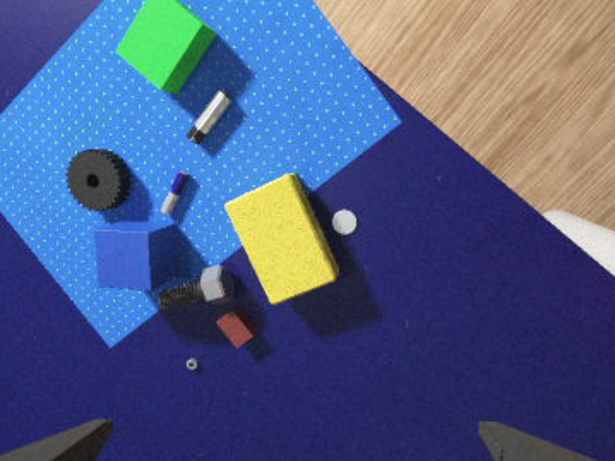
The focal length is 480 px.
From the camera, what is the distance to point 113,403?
1.675 feet

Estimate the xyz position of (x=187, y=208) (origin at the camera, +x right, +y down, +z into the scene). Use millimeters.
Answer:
(-115, -21, 455)

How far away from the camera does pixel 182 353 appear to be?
1.588 ft

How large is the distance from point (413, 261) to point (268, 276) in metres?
0.130

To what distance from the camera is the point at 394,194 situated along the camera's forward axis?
0.418m

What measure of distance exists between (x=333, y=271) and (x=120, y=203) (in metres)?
0.220

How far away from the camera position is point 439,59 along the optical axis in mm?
1057

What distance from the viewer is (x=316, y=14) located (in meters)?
0.404

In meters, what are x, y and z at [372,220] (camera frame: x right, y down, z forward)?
(0.058, -0.009, 0.425)

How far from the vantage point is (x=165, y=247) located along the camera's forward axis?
440 mm

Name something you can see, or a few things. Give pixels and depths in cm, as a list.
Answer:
- battery (209, 117): 42.1 cm
- block (237, 326): 45.0 cm
- coin (345, 221): 42.8 cm
- bolt (209, 287): 43.1 cm
- sponge (283, 239): 40.7 cm

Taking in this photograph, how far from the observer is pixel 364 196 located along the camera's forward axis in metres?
0.423

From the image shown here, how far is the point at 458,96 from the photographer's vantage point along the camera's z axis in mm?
1063

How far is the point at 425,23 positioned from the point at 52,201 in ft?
2.854

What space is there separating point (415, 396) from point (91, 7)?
0.466 metres
